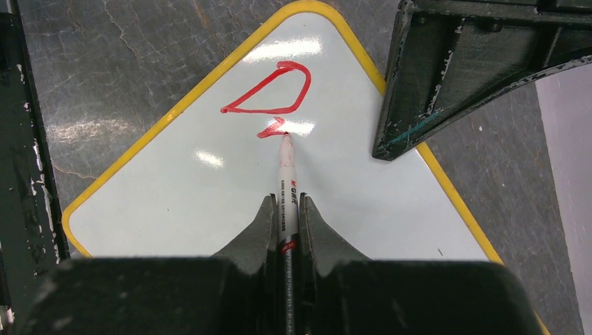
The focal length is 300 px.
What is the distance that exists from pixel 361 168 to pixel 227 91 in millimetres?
95

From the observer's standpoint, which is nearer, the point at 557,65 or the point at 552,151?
the point at 557,65

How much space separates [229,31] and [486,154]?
0.416 meters

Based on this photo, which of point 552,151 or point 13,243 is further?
point 552,151

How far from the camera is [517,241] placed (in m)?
0.478

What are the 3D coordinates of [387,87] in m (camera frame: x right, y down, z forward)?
(0.047, -0.041, 0.154)

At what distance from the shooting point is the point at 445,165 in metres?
0.437

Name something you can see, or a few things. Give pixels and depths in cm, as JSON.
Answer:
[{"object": "whiteboard", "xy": [195, 202], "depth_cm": 21.7}, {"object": "slim white marker", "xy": [285, 183], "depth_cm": 14.5}, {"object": "red writing", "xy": [270, 88], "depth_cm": 18.1}]

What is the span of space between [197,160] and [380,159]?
12.0 centimetres

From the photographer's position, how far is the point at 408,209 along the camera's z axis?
18.6cm

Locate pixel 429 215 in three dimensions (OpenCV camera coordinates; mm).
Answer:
(83, 29, 185)

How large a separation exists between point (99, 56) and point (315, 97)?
24.8cm

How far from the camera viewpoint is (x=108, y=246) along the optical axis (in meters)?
0.248

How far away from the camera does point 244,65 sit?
0.178m

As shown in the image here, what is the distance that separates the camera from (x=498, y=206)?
468mm

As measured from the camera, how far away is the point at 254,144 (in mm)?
194

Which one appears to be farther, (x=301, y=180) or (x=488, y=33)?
(x=301, y=180)

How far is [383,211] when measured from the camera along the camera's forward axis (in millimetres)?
190
